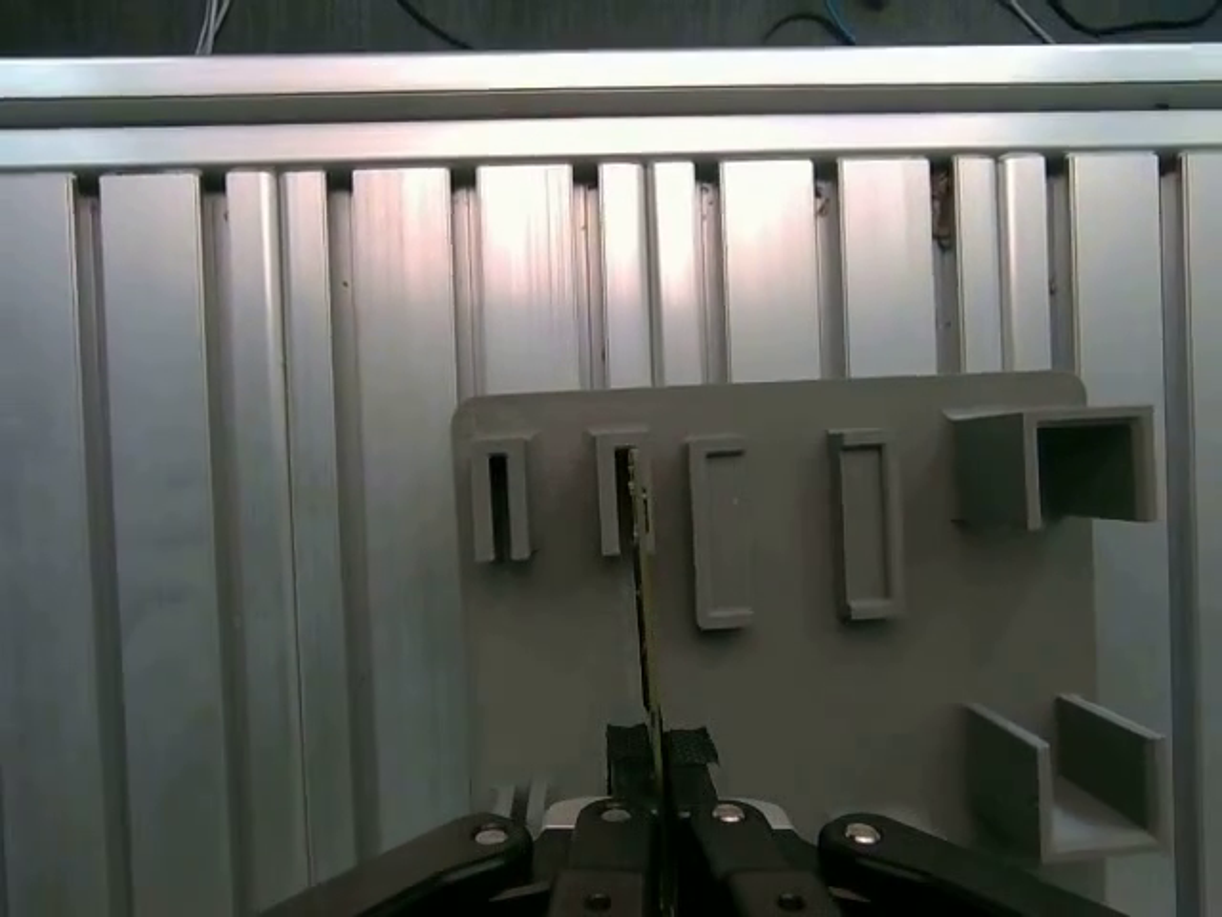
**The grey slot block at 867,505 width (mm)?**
21mm

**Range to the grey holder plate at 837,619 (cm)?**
24cm

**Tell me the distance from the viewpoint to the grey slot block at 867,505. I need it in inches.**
9in

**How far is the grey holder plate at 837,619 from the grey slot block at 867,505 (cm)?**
4cm

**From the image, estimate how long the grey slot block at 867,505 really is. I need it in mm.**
58mm

